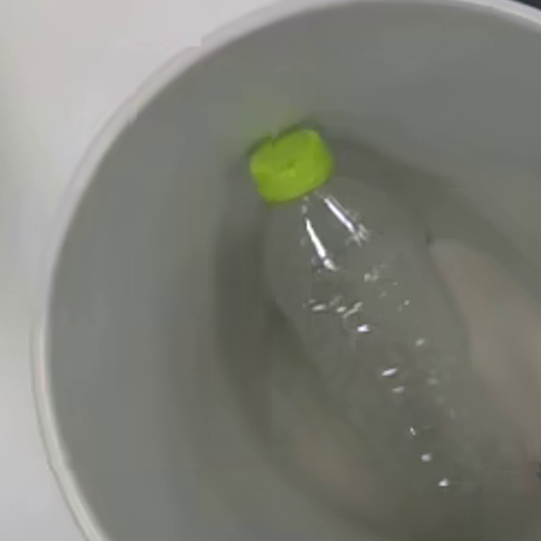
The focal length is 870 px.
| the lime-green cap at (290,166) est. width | 30 millimeters |
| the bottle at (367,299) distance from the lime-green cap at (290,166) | 61 millimeters |
